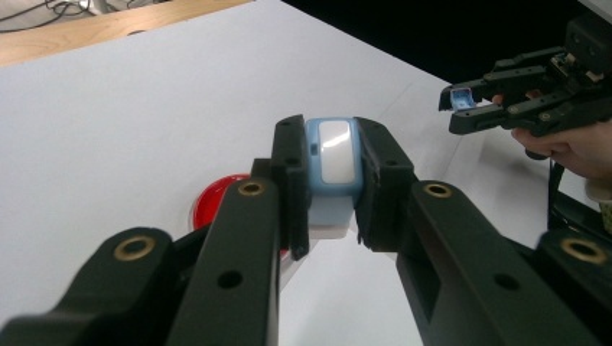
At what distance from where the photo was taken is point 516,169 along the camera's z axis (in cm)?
36.1

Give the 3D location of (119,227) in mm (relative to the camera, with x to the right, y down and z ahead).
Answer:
(-126, 36, 209)

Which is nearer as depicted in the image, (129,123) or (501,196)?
(129,123)

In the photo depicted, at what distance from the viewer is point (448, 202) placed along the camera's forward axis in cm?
7.2

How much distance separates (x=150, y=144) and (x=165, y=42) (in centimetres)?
18.2

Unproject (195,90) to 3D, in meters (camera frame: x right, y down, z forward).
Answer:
(-0.116, -0.088, 0.329)

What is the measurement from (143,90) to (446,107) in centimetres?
29.6

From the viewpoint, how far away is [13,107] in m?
0.258

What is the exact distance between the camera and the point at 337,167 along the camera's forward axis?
0.095 m

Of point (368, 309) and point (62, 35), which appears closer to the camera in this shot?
point (368, 309)

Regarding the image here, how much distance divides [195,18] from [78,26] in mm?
144

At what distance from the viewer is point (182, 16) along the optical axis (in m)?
0.471

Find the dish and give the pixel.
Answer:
(214,201)

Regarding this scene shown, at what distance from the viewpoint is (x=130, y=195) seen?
0.746 feet

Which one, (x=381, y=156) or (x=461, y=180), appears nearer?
(x=381, y=156)

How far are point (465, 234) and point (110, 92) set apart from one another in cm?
33.2

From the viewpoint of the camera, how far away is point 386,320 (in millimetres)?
206

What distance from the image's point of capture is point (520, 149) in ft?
1.296
